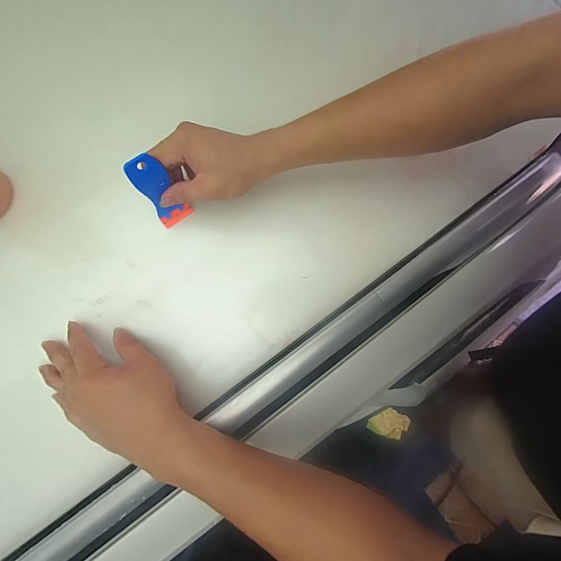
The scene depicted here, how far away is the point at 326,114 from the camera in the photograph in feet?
0.94

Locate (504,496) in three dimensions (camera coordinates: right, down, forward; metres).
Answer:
(0.352, 0.340, 0.451)

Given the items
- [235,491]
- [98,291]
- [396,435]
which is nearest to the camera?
[235,491]

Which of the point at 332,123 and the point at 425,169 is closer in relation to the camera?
the point at 332,123

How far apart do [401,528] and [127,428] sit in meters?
0.26

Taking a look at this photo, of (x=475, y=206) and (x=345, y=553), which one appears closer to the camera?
(x=345, y=553)

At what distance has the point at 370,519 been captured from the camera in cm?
24.9

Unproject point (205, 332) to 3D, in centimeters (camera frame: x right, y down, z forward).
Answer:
(-9.2, 6.3, 34.8)

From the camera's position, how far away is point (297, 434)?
1.268ft

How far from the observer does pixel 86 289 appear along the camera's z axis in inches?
13.54

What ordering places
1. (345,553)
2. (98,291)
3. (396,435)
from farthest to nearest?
(396,435)
(98,291)
(345,553)

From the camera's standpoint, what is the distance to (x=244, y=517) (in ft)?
0.81

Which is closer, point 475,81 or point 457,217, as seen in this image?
point 475,81

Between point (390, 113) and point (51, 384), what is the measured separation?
44.7cm

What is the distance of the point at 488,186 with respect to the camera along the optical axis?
41.4 centimetres

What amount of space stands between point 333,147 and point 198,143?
0.14 metres

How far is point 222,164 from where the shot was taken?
0.957ft

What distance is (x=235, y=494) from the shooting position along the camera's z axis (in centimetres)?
24.9

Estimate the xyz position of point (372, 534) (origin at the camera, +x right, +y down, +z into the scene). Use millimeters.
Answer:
(75, 208, 235)

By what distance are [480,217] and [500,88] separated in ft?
0.52

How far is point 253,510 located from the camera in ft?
0.81

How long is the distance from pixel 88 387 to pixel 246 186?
0.25 meters

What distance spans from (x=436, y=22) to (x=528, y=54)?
1.689 feet
